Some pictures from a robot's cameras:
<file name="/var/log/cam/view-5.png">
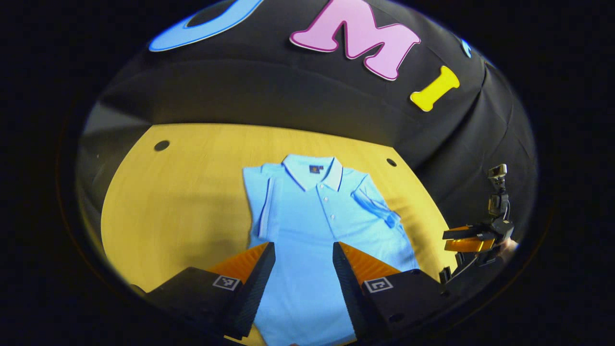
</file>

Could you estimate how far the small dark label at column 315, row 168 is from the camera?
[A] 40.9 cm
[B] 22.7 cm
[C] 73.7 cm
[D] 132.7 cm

[A]

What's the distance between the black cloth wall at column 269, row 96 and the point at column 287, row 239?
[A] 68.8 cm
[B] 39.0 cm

[B]

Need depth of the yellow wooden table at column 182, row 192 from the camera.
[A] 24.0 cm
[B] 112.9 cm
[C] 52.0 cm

[A]

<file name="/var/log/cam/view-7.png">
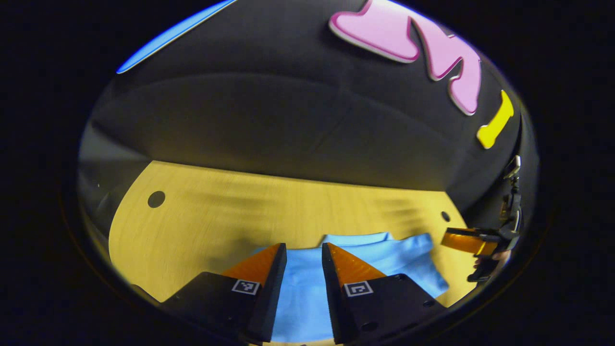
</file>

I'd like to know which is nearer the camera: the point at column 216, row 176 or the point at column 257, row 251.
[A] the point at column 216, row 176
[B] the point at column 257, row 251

[B]

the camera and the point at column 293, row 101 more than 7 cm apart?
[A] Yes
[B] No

[A]

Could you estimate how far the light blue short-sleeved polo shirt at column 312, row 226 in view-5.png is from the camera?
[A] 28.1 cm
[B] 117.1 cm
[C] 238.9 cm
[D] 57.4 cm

[A]

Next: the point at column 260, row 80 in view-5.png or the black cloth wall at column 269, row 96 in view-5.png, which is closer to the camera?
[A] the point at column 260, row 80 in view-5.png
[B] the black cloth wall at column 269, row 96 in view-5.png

[A]

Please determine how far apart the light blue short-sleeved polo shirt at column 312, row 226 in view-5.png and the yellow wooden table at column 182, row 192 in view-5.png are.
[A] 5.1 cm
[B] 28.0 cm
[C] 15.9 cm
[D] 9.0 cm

[B]

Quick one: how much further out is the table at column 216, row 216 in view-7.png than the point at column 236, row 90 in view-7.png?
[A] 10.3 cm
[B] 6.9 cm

[A]

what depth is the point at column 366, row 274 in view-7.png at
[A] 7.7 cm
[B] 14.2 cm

[A]

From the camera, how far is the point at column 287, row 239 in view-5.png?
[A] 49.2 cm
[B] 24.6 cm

[B]

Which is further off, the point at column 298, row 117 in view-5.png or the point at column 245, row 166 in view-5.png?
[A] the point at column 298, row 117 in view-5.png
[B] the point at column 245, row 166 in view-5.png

[A]

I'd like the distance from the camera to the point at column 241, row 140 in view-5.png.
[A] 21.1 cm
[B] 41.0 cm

[B]

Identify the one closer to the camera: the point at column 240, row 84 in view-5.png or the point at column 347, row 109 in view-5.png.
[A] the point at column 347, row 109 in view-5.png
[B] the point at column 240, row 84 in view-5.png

[B]

